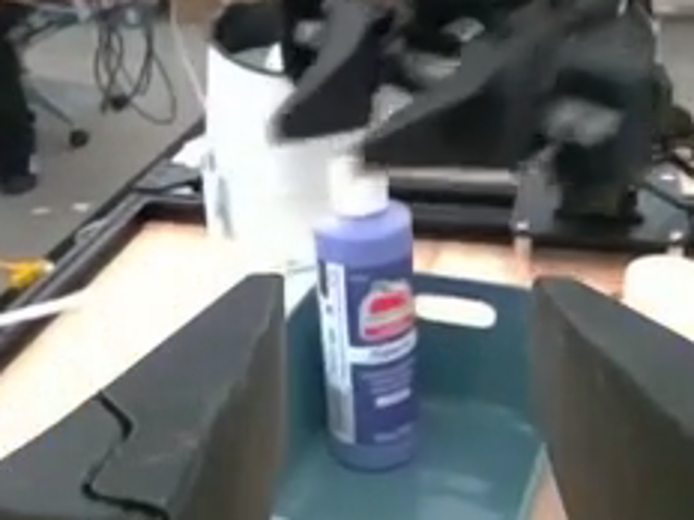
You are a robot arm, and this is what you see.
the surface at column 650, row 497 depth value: 7.9 centimetres
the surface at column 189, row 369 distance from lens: 8.2 centimetres
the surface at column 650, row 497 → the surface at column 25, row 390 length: 57.3 centimetres
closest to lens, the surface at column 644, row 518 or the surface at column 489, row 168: The surface at column 644, row 518
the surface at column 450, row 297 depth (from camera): 54.4 centimetres
